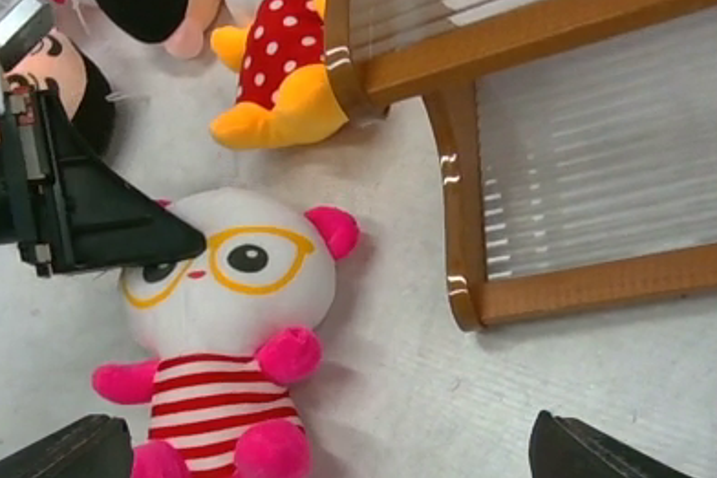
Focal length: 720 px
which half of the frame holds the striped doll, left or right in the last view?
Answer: Left
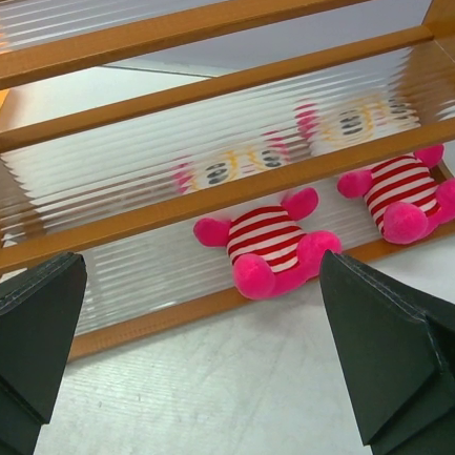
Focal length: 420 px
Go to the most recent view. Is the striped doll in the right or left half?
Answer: Right
